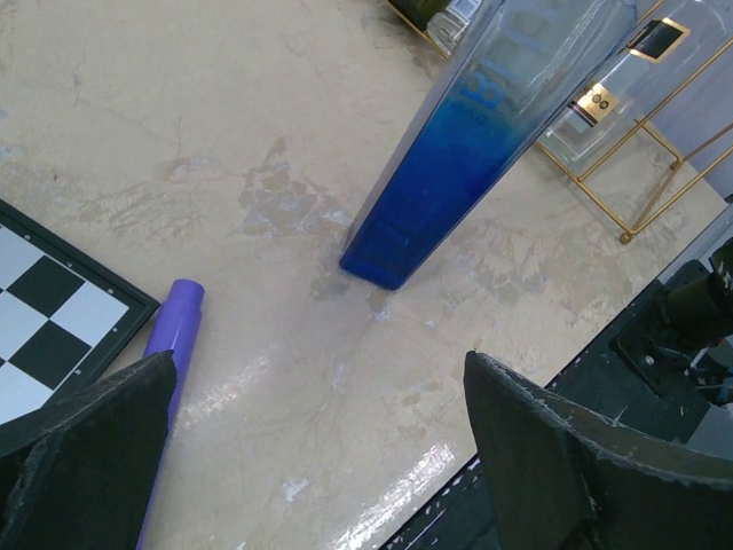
> Find the depth of the spot at (202, 152). A rough figure will do.
44 centimetres
> Estimate how far from the lens the spot at (60, 331) is. A rough figure will do.
32 centimetres
> Checking: how far is the spot at (69, 450) from my camera right now? A rough figure will do.
8 centimetres
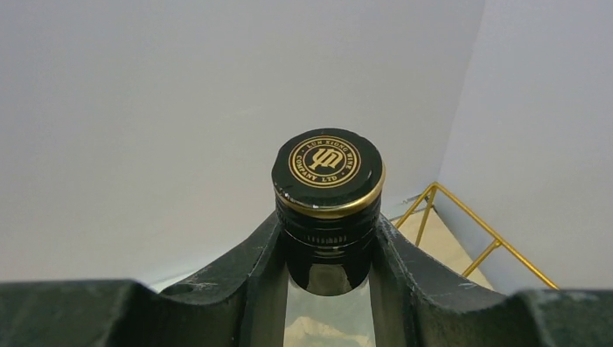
> Find the depth of the spot at (212, 154). A rough figure will do.
46 centimetres
> Estimate how far from the lens the spot at (608, 166) is. A rough figure will do.
35 centimetres
> Checking: how far is the spot at (221, 133) from my camera right now? A rough figure will do.
44 centimetres
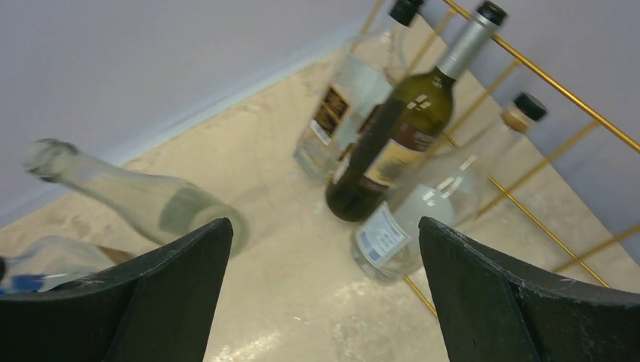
> Find the depth of the spot at (123, 111). A rough figure will do.
54 centimetres
> Estimate how far from the lens the spot at (536, 282) is. A rough figure will do.
7 centimetres
> Checking: how far is the spot at (475, 29) from my camera right now? A rough figure will do.
29 centimetres
